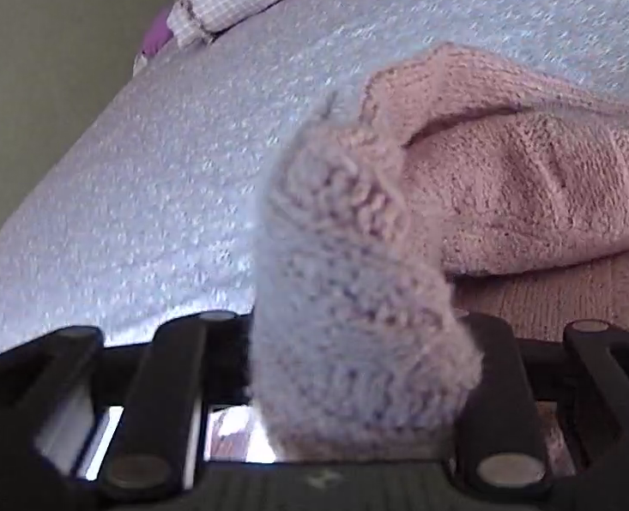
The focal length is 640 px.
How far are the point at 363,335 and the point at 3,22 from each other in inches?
84.46

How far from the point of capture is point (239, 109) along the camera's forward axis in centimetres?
62.2

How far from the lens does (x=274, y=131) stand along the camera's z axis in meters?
0.536

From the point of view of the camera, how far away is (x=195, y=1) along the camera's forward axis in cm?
86.3

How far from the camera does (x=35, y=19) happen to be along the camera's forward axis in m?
1.923

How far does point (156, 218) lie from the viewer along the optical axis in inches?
21.09

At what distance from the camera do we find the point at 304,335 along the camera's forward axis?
84mm

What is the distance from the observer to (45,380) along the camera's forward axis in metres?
0.077

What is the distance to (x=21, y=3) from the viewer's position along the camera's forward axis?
74.00 inches

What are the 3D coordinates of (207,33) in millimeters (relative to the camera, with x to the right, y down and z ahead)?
(-157, -318, 875)

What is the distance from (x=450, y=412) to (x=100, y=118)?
0.922 m

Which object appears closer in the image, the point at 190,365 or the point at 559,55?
the point at 190,365

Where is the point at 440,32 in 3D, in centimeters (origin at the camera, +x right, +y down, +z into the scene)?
(10.7, -18.7, 51.0)

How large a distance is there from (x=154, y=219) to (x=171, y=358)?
0.464 meters

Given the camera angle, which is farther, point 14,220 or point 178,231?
point 14,220

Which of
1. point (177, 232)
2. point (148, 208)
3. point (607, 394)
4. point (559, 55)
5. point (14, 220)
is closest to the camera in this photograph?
point (607, 394)

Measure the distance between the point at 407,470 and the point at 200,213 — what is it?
1.476ft
